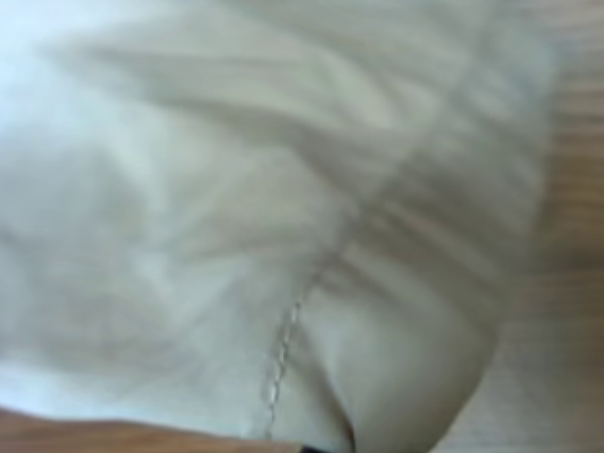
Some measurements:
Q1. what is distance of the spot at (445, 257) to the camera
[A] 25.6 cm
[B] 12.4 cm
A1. A

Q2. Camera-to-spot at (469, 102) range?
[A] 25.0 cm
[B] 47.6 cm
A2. A

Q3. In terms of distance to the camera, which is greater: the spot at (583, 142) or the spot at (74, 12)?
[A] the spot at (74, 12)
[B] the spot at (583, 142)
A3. A

